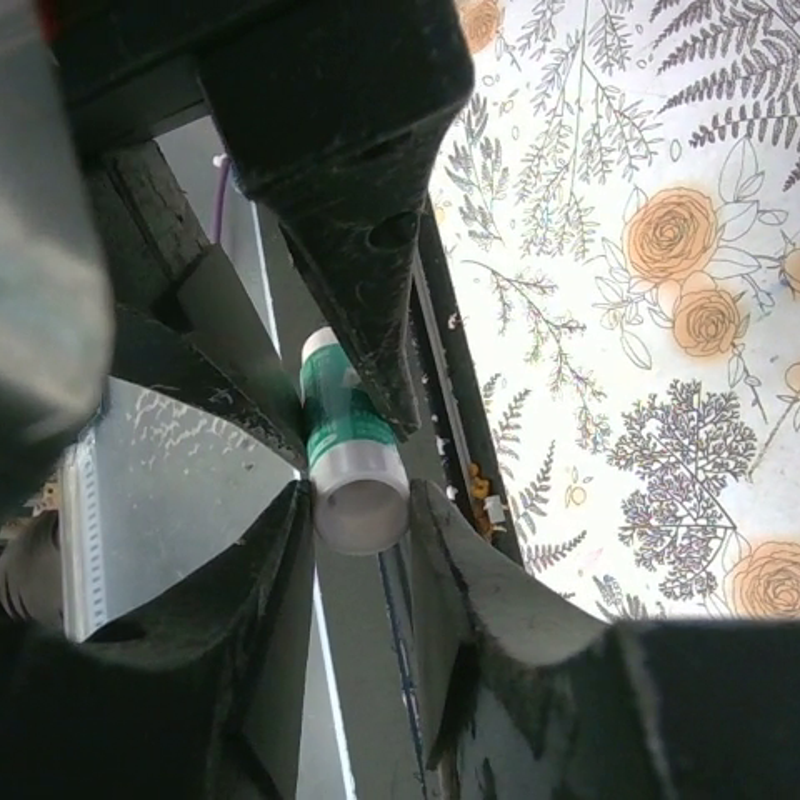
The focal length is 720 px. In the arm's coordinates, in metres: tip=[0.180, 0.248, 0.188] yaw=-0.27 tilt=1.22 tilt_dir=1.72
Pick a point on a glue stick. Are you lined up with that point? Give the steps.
Glue stick: at (352, 454)
Spot straight below the gripper: (736, 505)
Offset right in the image: about 0.005 m (measured in the arm's xy plane; from this camera angle, the point appears left of the landing spot)
Offset up in the image: about 0.009 m
Image right, in the arm's axes = (cos(yaw), sin(yaw)) = (cos(-0.27), sin(-0.27)) = (0.964, -0.267)
Image up, in the arm's axes = (-sin(yaw), cos(yaw)) = (0.267, 0.964)
Move = offset right * image right + offset up * image up = 0.005 * (0.964, -0.267) + 0.009 * (0.267, 0.964) = (0.007, 0.007) m
Target = tip + move = (0.180, 0.248) + (0.007, 0.007) = (0.187, 0.255) m
Length of the move = sqrt(0.007^2 + 0.007^2) = 0.010 m
Lined up (within 0.02 m)? 0.010 < 0.02, so yes
